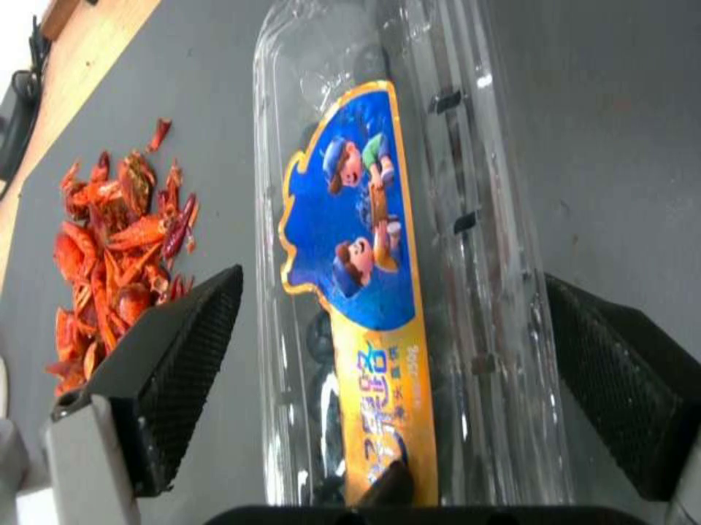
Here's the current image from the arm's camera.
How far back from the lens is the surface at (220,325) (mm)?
Around 104 millimetres.

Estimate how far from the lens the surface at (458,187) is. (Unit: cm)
Around 13.8 centimetres.

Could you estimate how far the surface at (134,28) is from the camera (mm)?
Around 390 millimetres.

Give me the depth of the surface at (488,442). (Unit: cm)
Around 11.9 centimetres.

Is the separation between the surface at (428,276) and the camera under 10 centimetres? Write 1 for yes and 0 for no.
0

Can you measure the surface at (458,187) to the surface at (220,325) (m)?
Around 0.094 metres.

